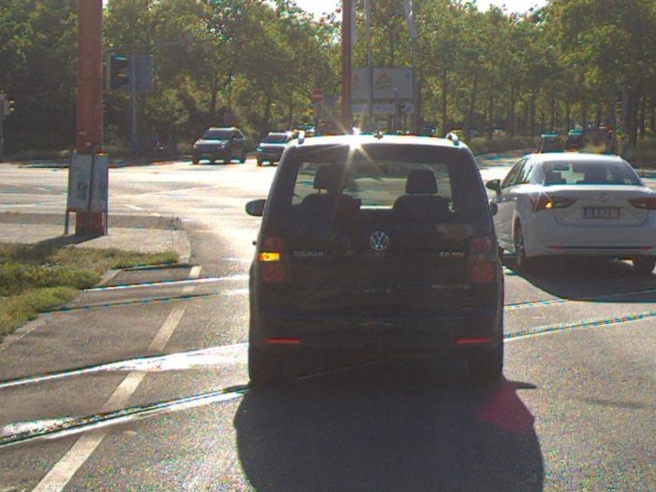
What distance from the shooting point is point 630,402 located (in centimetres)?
929

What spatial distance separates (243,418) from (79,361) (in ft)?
9.26

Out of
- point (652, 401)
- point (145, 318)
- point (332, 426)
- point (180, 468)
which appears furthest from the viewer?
point (145, 318)

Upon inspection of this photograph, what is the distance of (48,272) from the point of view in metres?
16.8

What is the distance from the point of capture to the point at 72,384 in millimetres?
10226

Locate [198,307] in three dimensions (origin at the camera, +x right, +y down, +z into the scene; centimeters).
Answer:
(-126, 58, 1492)

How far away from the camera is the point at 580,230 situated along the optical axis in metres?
17.5

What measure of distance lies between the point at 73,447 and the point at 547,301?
8.50m

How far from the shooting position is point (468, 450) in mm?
7844

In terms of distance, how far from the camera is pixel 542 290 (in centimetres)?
1698

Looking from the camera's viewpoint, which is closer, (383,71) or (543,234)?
(543,234)

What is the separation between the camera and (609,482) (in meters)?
7.10

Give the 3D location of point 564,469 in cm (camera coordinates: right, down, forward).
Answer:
(116, 104, 724)

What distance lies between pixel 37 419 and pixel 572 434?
3.12 m

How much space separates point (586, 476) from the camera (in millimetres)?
6881

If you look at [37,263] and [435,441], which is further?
[37,263]

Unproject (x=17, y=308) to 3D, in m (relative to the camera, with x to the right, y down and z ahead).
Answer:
(-2.89, 0.55, 14.30)

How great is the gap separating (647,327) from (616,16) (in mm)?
65308

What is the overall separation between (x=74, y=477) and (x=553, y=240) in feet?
36.7

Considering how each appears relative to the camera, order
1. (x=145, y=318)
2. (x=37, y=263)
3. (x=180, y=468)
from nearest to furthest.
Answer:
1. (x=180, y=468)
2. (x=145, y=318)
3. (x=37, y=263)

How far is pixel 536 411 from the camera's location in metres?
8.85

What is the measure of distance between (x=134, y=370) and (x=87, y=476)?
11.9 feet

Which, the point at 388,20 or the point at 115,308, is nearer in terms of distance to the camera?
the point at 115,308
